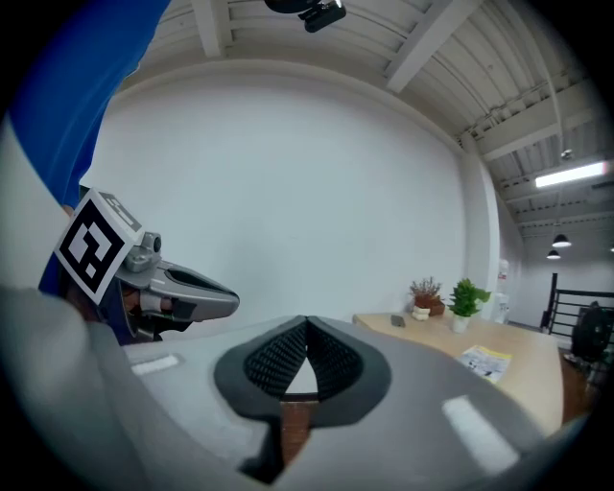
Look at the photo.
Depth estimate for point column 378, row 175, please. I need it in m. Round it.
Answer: 0.90
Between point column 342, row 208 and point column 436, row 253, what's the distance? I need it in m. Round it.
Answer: 0.96
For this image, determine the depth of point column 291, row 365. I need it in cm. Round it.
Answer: 8
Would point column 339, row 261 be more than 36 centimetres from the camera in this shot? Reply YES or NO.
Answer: YES.
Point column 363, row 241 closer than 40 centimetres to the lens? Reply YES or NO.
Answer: NO.
